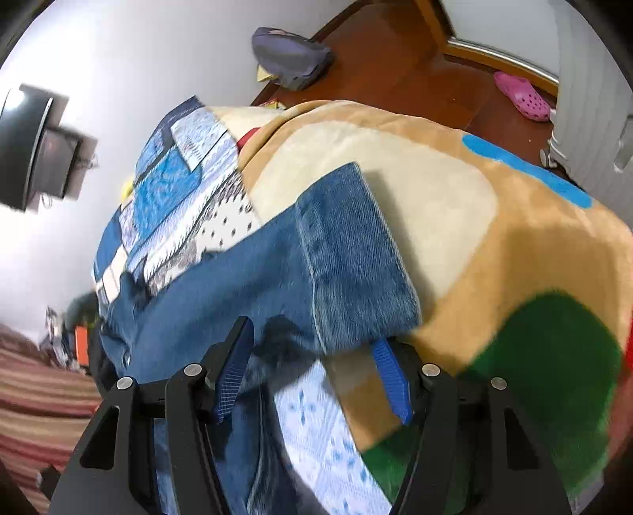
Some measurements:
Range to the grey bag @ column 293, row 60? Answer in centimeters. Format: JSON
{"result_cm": 93.5}
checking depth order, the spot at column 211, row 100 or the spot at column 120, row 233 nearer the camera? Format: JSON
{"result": "spot at column 120, row 233"}
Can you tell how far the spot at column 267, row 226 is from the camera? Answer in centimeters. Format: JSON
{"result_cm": 15.3}
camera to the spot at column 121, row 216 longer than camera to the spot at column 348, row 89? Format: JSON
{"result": false}
